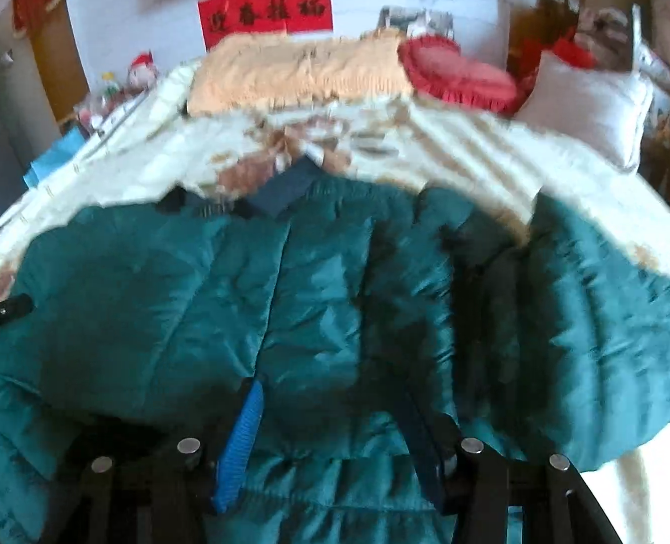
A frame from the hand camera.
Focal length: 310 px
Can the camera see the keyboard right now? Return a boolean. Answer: False
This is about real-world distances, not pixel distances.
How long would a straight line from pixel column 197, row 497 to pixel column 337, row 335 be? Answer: 0.100 m.
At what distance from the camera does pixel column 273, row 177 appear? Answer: 0.238 m.
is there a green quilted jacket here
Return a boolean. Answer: True
